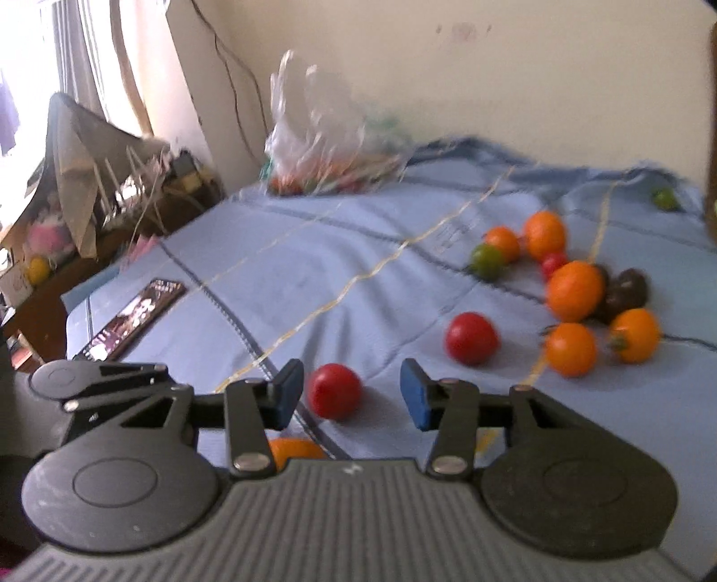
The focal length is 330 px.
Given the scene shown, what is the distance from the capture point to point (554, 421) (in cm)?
6.6

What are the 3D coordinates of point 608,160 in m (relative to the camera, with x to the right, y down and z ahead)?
(0.342, -0.167, 0.317)

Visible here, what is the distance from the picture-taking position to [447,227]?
1.044 ft

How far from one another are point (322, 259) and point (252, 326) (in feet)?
0.32

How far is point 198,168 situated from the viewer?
73.4cm

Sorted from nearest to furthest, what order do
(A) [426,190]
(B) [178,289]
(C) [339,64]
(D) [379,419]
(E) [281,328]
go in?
(D) [379,419], (E) [281,328], (B) [178,289], (A) [426,190], (C) [339,64]

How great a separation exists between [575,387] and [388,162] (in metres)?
0.41

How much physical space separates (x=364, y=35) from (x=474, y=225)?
398 millimetres

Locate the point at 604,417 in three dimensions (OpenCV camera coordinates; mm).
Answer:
(127, 65, 121)

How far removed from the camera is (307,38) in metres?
0.51

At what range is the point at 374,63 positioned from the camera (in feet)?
1.54

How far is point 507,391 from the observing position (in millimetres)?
156

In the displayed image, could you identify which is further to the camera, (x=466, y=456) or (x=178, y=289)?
(x=178, y=289)

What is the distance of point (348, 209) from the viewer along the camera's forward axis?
16.28 inches

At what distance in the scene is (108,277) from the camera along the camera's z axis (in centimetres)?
53.5

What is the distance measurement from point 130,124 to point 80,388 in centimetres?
114.8

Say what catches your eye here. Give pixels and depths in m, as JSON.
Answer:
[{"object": "red tomato", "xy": [335, 391], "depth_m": 0.163}, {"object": "dark flat packet", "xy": [134, 313], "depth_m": 0.333}]

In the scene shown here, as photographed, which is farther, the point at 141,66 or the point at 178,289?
the point at 141,66
